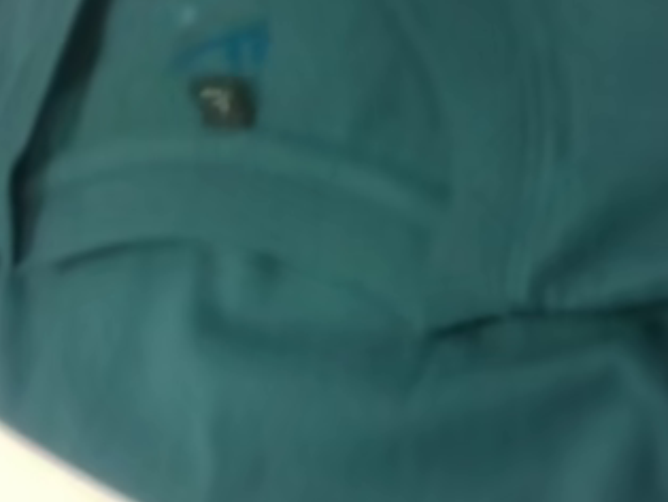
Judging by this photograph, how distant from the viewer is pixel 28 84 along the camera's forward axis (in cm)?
40.7

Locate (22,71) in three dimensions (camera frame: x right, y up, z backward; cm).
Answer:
(-9.9, 5.7, -41.1)

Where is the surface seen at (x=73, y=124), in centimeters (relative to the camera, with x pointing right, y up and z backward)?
(-8.2, 4.0, -40.4)

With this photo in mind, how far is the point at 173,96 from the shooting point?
373 millimetres

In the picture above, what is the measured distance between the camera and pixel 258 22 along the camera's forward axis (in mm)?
355

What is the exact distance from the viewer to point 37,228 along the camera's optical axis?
15.75 inches

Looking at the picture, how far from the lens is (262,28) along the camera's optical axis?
35.3 cm

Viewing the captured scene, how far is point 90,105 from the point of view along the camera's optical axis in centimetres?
39.8

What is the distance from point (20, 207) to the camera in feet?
1.356

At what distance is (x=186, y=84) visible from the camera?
14.58 inches

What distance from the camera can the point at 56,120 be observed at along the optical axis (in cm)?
40.4
